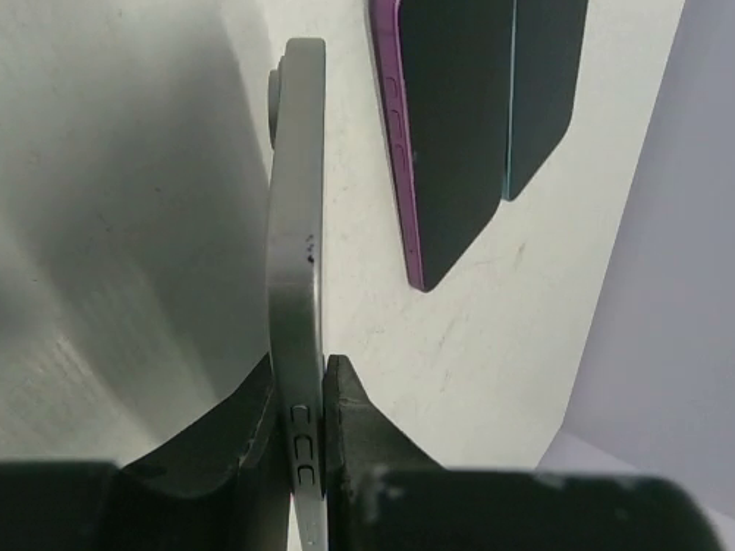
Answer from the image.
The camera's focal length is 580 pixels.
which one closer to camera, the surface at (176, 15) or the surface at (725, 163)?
The surface at (176, 15).
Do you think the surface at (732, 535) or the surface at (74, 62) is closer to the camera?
The surface at (74, 62).
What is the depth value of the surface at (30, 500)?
1.2in.
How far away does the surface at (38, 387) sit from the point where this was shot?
5.0in.
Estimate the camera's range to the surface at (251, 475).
2.8in.
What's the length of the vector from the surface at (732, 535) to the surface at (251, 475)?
40.2in.
